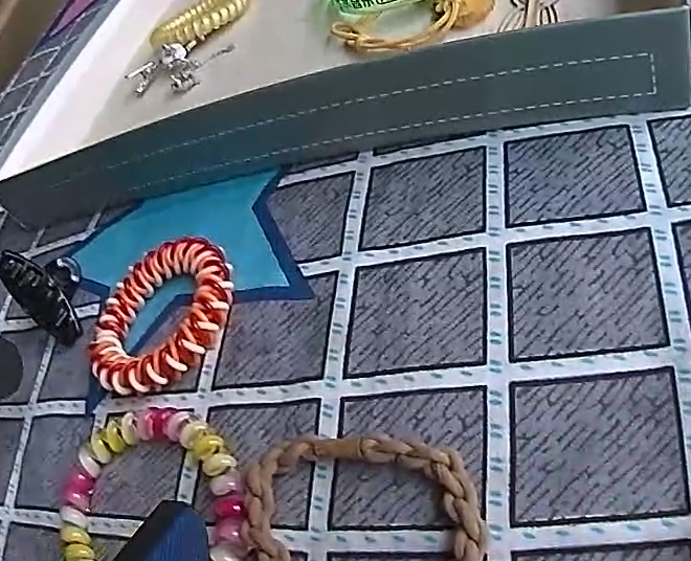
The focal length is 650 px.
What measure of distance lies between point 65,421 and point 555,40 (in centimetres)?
19.4

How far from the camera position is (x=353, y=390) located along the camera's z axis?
0.161 m

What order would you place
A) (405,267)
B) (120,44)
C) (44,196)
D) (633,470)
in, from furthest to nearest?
(120,44) → (44,196) → (405,267) → (633,470)

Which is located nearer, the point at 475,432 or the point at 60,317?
the point at 475,432

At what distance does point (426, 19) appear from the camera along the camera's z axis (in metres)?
0.236

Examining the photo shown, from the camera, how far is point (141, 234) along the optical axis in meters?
0.241

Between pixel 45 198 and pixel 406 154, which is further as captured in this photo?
pixel 45 198

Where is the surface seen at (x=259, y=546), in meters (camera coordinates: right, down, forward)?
(-0.022, 0.061, 0.141)

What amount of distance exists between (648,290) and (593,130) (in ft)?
0.191

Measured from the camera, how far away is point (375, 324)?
169mm

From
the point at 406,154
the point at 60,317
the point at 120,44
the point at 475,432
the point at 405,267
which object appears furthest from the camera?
the point at 120,44

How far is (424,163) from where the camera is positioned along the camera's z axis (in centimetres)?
19.6

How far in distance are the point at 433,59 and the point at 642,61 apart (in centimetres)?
5.7

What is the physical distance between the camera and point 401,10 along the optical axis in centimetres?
24.4

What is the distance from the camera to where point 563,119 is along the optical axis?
0.181 meters

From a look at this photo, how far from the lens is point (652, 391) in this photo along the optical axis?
126 mm

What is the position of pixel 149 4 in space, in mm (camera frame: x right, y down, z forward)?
(-131, -174, 371)

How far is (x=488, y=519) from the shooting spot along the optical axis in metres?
0.127

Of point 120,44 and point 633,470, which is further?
point 120,44

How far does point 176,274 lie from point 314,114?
0.071 m

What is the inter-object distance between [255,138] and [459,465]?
5.14 inches

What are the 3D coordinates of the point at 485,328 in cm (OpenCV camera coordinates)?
(3.4, 1.2, 15.4)

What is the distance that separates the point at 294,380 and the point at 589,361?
77 millimetres
